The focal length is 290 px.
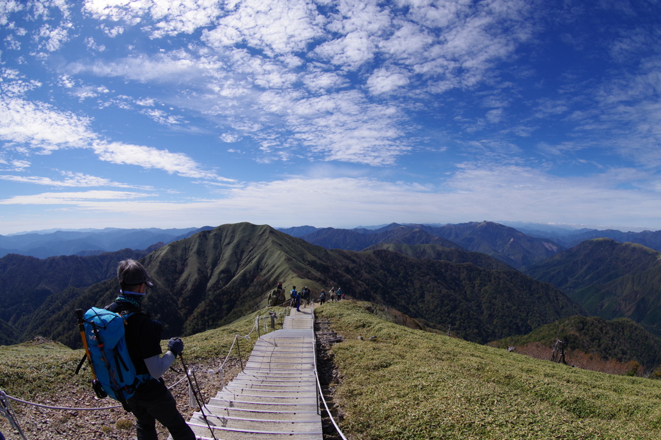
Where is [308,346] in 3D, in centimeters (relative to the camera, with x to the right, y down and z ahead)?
(-106, 605, 1410)

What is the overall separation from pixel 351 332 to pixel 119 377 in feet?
54.9

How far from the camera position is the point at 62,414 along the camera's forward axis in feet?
28.7

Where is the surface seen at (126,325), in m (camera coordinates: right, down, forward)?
(-3.20, 1.65, 4.62)

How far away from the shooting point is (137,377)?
468cm

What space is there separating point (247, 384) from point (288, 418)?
2.76 m

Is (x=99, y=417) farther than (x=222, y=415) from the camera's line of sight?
Yes

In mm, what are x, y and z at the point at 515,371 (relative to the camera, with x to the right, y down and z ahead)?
(8358, 6856, 13328)

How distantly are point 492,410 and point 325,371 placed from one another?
6820 millimetres

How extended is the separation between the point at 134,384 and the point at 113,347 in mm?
764

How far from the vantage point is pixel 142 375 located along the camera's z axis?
4.73m

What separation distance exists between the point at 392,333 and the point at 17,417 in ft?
54.7

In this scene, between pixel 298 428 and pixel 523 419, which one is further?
pixel 523 419

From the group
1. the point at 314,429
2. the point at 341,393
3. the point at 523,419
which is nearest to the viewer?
the point at 314,429

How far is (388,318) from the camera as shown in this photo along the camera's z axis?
116 ft

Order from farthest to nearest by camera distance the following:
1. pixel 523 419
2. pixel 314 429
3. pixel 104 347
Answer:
1. pixel 523 419
2. pixel 314 429
3. pixel 104 347

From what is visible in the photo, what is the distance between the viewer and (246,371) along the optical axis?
11078 millimetres

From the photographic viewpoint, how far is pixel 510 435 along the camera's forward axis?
7.66m

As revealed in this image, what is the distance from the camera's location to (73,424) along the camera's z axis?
8.42 meters

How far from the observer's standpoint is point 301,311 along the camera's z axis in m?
25.1

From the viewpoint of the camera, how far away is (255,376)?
10523 mm

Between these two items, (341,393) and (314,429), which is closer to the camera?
(314,429)

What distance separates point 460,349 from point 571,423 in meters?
9.97
